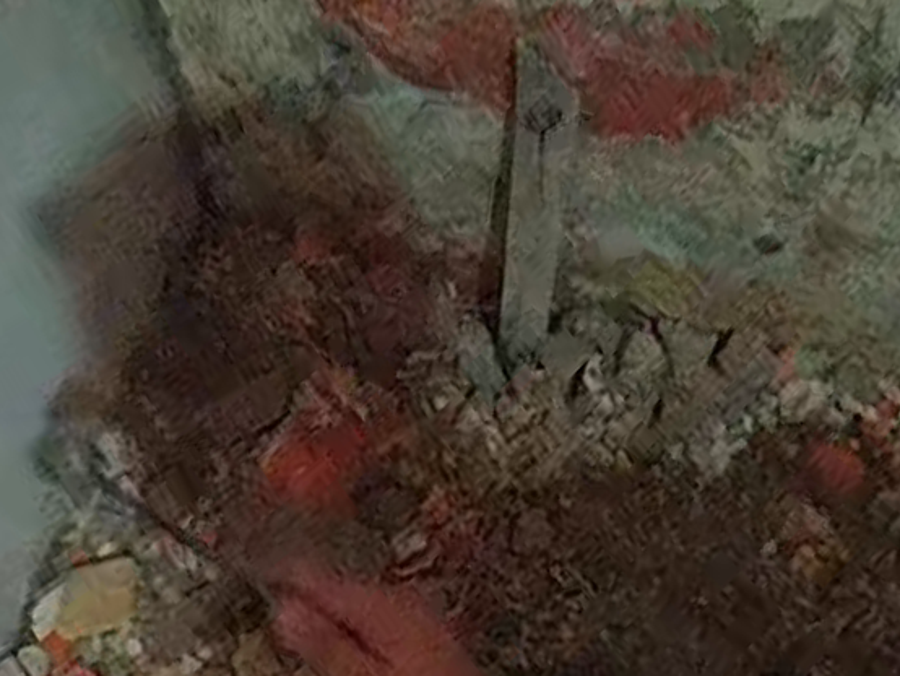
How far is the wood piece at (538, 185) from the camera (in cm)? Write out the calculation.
Endpoints: (532, 46), (511, 370)
Real span ≈ 25.2 cm
Span in pixels = √((532 − 511)² + (370 − 46)²) = 325 px
Focal length ≈ 1060 px
Distance = focal length × real span / span in pixels = 1060 × 25.2 / 325 = 82.2 cm
